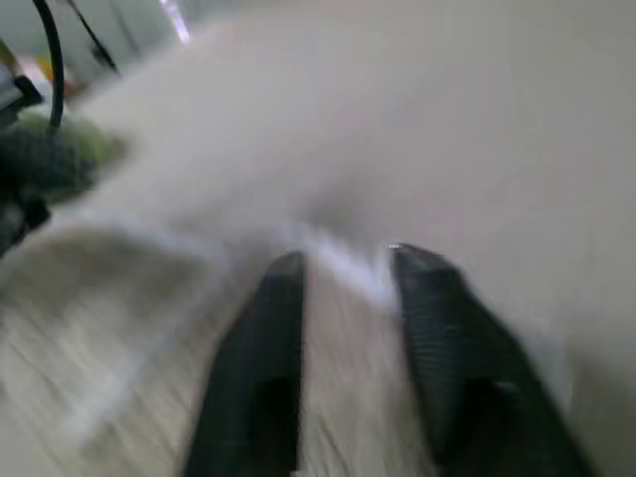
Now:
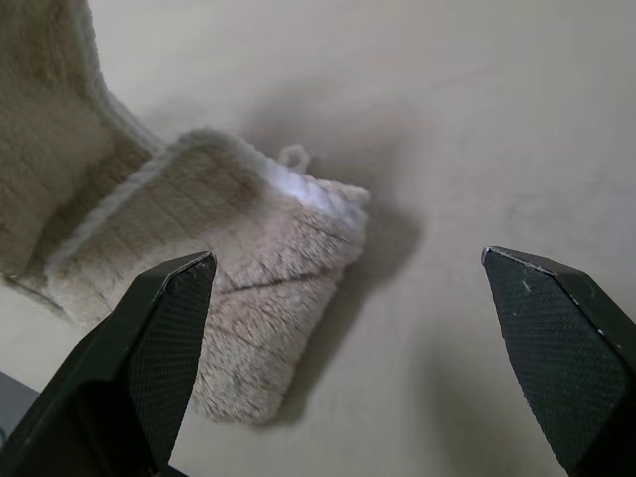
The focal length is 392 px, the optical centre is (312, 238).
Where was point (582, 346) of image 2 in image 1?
on the gripper
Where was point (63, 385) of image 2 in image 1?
on the gripper
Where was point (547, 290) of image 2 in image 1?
on the gripper
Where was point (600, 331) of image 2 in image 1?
on the gripper
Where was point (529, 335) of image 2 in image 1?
on the gripper
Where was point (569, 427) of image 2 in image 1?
on the gripper
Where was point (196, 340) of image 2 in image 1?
on the gripper
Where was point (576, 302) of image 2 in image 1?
on the gripper
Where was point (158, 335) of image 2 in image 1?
on the gripper
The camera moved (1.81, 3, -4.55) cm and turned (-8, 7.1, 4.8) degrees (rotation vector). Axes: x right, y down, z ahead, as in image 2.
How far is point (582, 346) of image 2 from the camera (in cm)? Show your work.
Same point in image 1: it moves with the camera, so can't triangulate
Depth ≈ 6.5 cm
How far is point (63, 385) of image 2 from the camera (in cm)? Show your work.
Same point in image 1: it moves with the camera, so can't triangulate
Depth ≈ 5.5 cm
